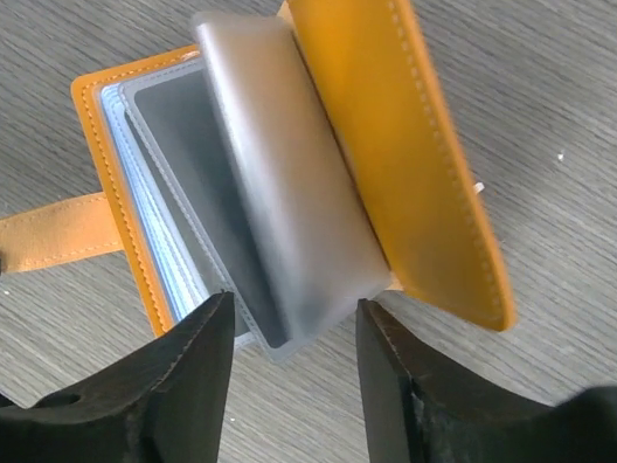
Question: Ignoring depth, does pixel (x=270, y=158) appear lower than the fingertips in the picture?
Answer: no

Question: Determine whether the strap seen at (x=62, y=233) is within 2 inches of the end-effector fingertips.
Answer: no

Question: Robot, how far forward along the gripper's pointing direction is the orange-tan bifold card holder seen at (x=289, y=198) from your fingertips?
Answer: 1.8 centimeters

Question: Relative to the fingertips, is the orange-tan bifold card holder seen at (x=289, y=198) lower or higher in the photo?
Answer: higher

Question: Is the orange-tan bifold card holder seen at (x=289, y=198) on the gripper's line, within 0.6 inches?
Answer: no

